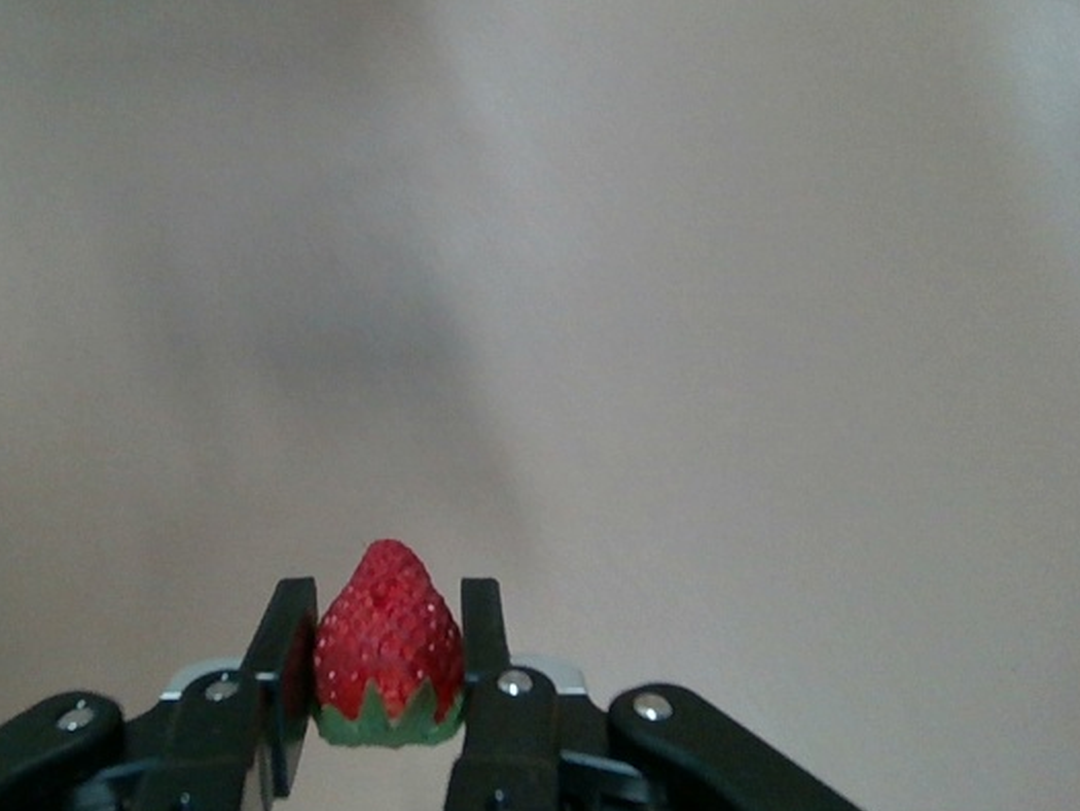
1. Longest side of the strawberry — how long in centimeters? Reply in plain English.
I make the strawberry about 3.8 cm.
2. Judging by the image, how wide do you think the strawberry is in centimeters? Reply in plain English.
It's about 2.6 cm across.
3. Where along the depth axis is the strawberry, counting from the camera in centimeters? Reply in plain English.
Estimated at 13.2 cm.
